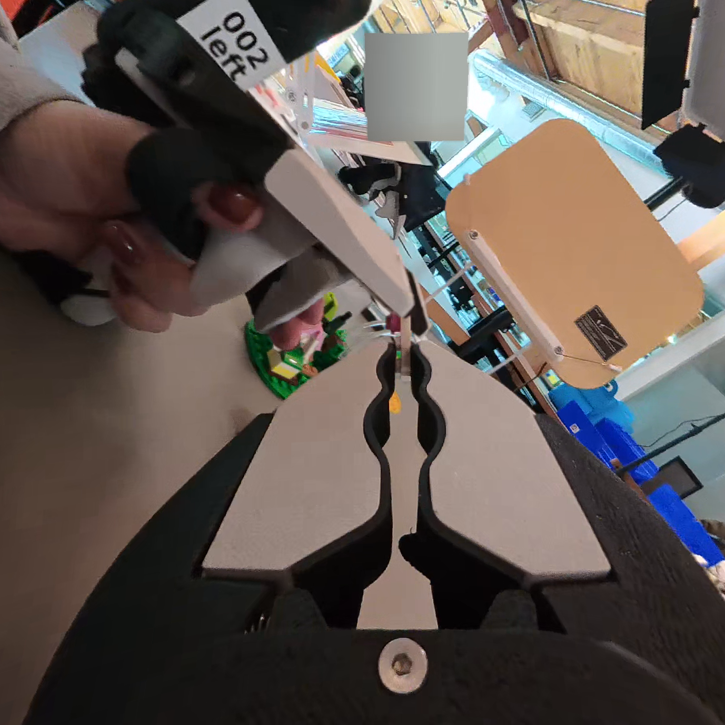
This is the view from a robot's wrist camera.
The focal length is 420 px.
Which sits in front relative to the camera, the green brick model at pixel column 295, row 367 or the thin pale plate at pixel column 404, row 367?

The thin pale plate is closer.

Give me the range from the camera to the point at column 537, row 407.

About 202.8 centimeters.

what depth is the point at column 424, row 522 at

Its depth is about 7.1 centimeters.

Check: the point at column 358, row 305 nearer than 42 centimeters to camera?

No.

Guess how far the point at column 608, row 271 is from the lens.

Close to 54.9 centimeters.

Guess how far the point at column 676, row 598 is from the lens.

Roughly 5.5 centimeters from the viewpoint.

